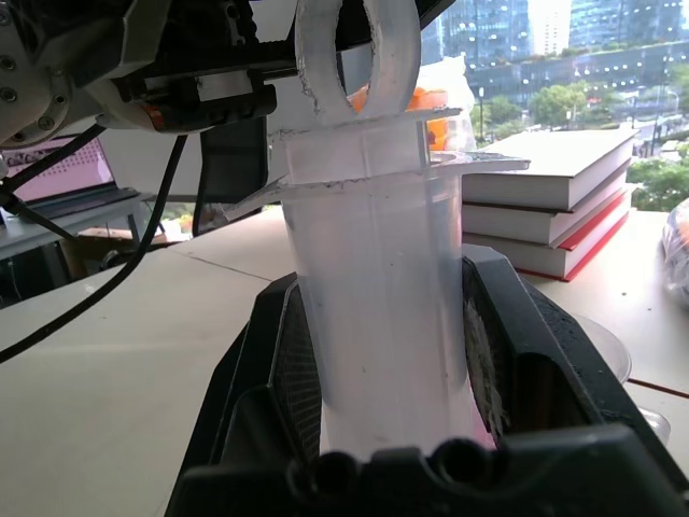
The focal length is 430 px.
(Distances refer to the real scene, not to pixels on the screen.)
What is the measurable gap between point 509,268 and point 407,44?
44 mm

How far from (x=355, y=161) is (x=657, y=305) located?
1.292ft

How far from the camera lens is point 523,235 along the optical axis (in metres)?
0.416

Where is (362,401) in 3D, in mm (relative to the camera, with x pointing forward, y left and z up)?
(90, -5, -30)

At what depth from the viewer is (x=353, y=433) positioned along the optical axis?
0.095 meters

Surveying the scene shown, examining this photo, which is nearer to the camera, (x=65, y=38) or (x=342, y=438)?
(x=342, y=438)

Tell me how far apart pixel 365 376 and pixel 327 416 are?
1.8cm

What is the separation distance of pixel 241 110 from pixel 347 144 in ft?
0.306

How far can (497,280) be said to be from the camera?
0.253ft

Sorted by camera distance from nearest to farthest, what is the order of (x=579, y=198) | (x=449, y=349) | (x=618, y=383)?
(x=618, y=383) < (x=449, y=349) < (x=579, y=198)

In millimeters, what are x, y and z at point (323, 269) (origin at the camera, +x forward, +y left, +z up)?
(82, 3, -2)

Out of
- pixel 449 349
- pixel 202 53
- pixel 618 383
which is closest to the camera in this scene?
pixel 618 383

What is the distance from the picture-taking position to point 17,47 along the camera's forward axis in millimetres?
164

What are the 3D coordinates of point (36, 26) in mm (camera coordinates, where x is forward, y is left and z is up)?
(154, 111, 84)

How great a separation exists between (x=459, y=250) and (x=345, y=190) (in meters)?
0.027

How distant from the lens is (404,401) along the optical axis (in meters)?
0.088

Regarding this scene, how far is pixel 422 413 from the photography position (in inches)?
3.46

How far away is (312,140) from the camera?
75 mm

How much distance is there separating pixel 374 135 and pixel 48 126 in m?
0.175

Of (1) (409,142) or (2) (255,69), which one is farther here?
(2) (255,69)

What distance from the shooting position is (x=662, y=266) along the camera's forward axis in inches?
16.50

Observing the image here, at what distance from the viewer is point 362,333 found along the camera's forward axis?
84mm

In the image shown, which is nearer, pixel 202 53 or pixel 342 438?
pixel 342 438
